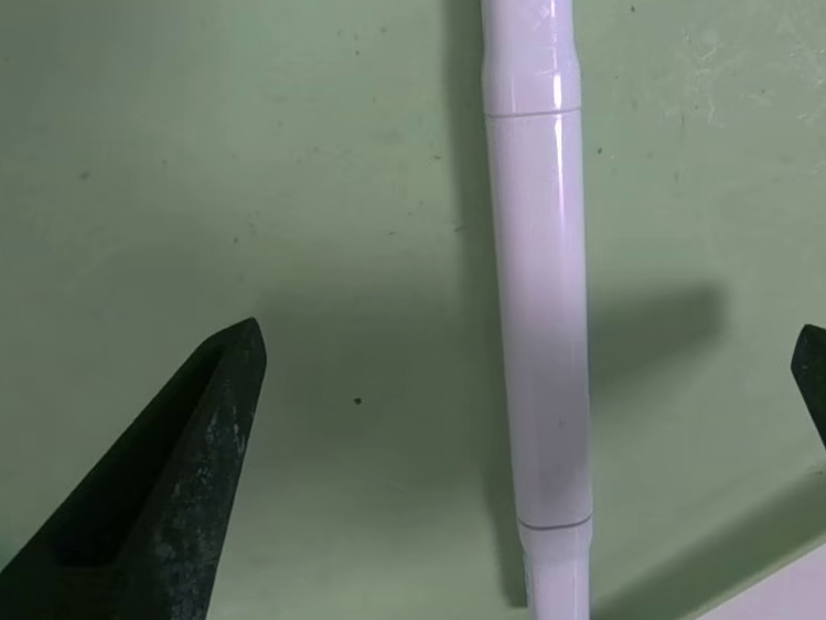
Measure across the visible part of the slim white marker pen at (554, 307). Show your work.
Real size ≈ 1.6 cm
Opposite edges: (499, 310), (585, 306)
Apparent size = √((585 - 499)² + (310 - 306)²) = 86 px
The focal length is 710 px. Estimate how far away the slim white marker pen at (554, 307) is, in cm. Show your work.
Depth = focal length · real size / apparent size = 710 · 1.6 / 86 = 13.2 cm
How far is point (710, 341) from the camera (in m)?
0.147
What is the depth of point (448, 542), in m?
0.165
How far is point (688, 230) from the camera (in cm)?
13.7
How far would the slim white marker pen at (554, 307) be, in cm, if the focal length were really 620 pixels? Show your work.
Depth = focal length · real size / apparent size = 620 · 1.6 / 86 = 11.5 cm
